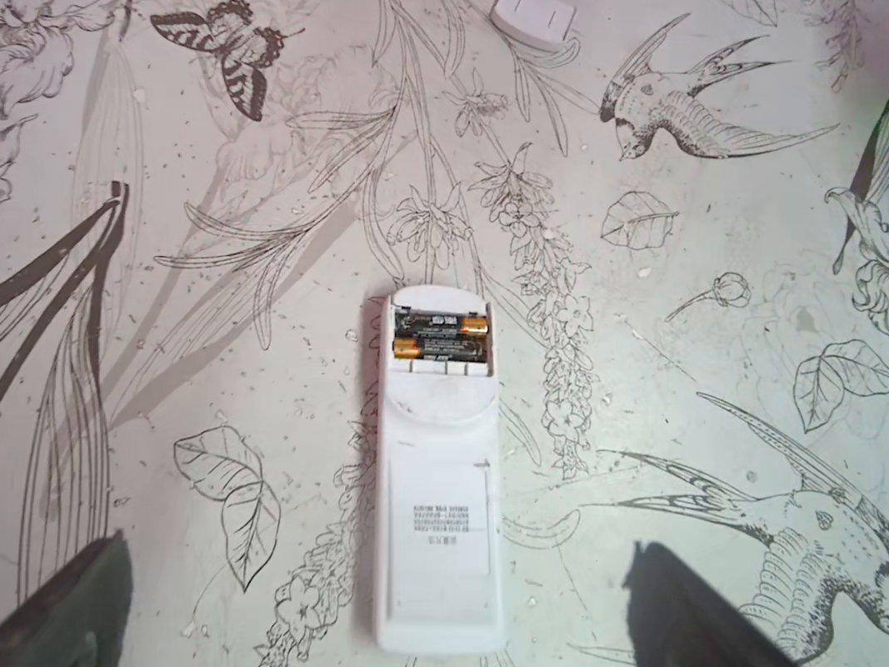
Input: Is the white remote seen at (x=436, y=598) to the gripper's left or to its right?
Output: right
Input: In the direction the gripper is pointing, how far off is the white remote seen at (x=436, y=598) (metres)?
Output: about 0.086 m
